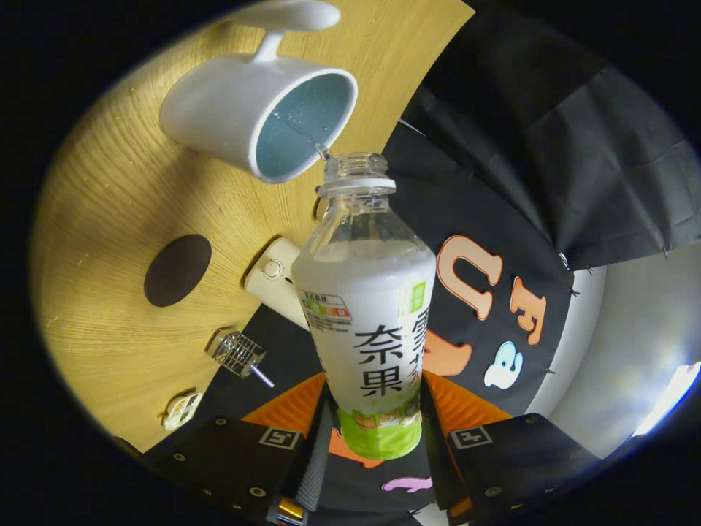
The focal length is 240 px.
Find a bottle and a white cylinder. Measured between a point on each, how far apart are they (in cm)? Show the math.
Bottle: at (372, 314), depth ~ 7.7 cm
White cylinder: at (274, 281), depth ~ 36.0 cm
Difference in the image plane ~ 16.3 cm
Depth difference = 36.0 - 7.7 = 28.3 cm
Distance = sqrt(difference in the image plane**2 + depth difference**2) = sqrt(16.3**2 + 28.3**2) = 32.7 cm
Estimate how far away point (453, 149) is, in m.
0.888
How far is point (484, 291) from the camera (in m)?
0.835
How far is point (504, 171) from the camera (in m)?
0.870
